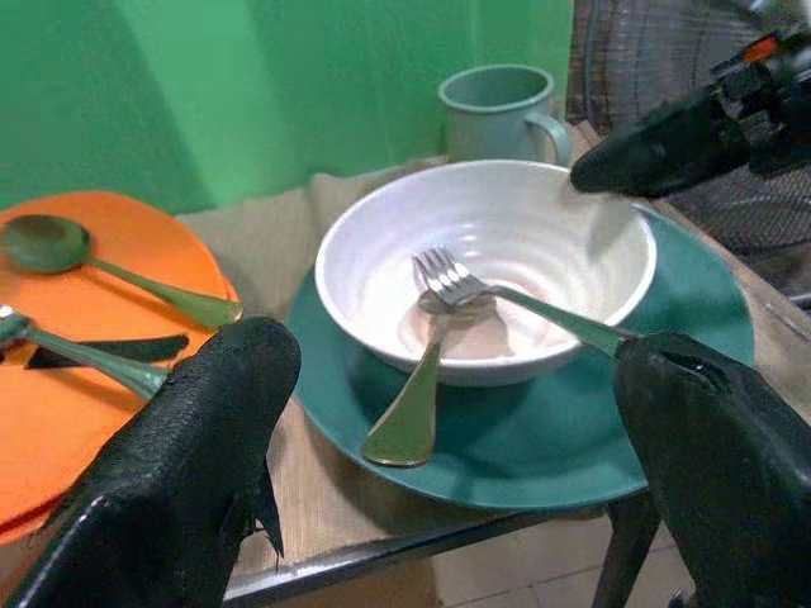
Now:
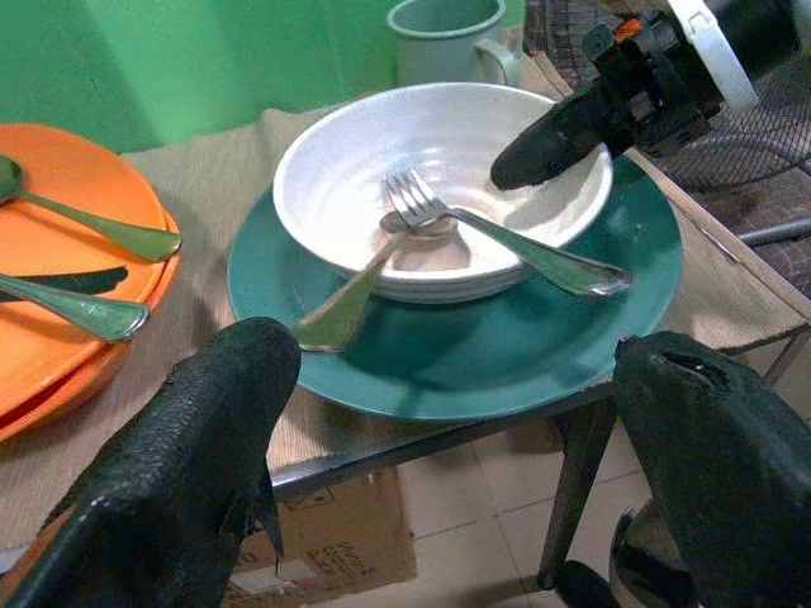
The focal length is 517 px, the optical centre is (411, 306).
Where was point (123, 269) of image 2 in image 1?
[183, 336]
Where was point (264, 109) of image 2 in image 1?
[313, 174]
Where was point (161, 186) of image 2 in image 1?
[218, 252]
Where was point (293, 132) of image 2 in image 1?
[340, 201]
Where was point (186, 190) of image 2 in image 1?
[238, 253]
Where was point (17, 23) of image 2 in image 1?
[95, 100]
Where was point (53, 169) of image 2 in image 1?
[119, 235]
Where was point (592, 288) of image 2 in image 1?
hidden
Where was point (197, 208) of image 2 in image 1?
[248, 271]
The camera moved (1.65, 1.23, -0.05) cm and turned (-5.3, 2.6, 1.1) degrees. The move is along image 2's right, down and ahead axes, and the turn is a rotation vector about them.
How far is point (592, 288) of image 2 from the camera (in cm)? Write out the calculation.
In image 1: hidden, so can't triangulate
Depth ≈ 16.5 cm
